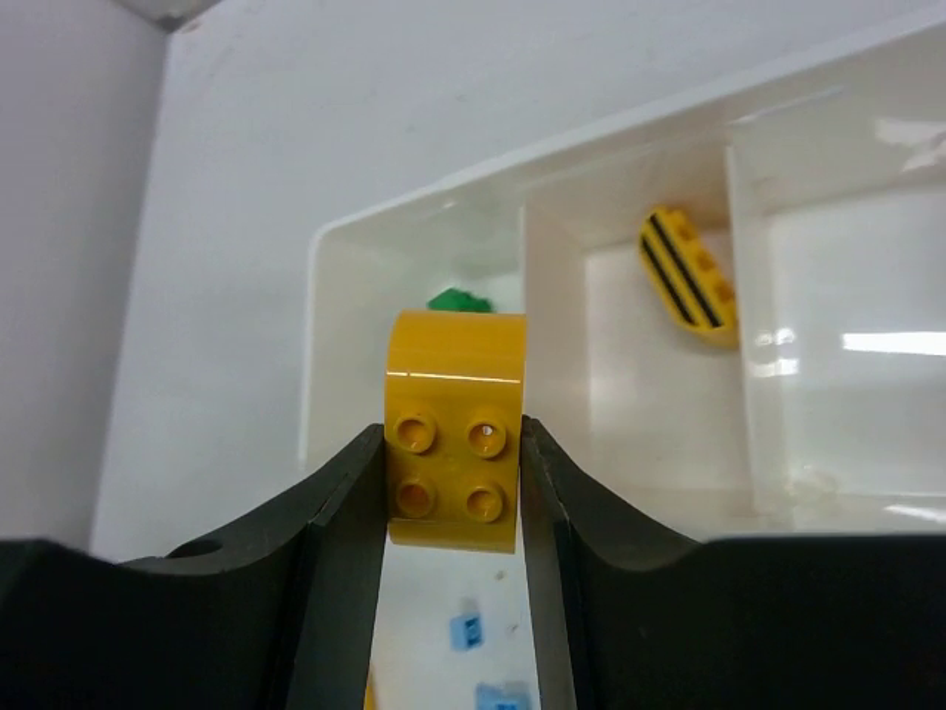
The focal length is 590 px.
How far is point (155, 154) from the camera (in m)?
0.66
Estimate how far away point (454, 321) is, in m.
0.14
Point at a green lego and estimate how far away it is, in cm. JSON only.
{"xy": [451, 299], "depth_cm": 31.5}
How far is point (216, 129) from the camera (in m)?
0.58
